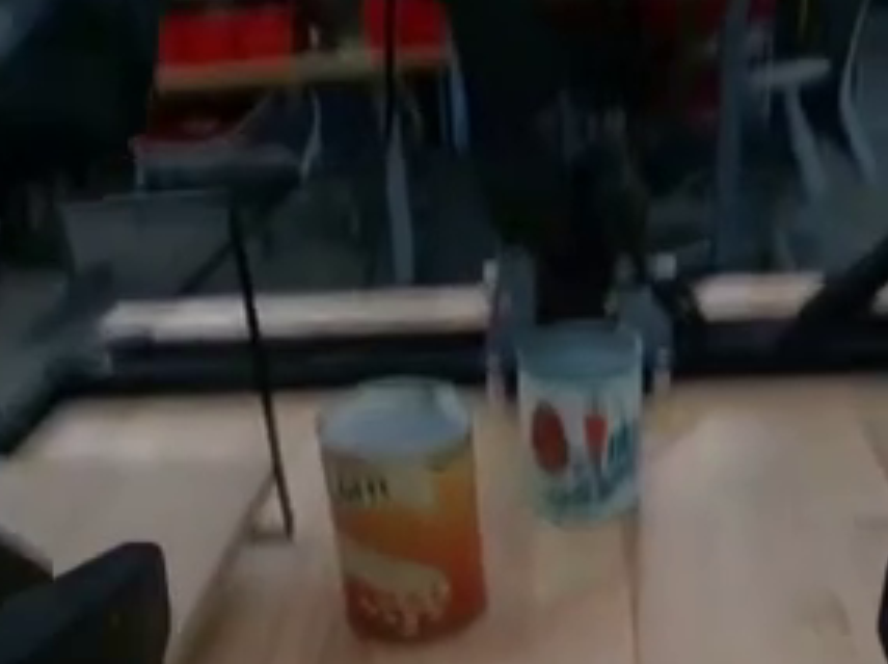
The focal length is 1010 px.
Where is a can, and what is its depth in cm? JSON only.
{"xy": [400, 422], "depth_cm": 43.0}
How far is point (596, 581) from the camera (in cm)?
48.3
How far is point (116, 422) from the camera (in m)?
0.679
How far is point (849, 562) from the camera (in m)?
0.477
